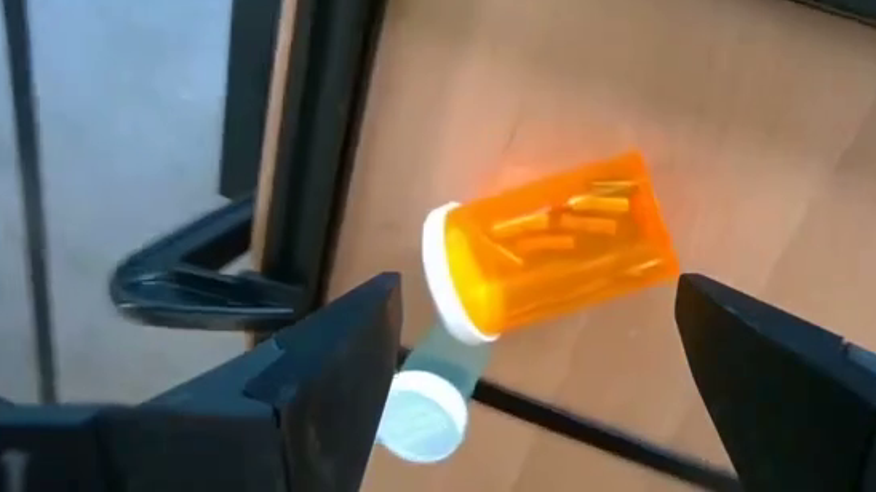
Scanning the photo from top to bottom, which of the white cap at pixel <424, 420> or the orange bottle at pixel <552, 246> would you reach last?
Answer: the white cap
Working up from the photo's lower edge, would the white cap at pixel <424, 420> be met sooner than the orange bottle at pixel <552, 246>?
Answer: yes
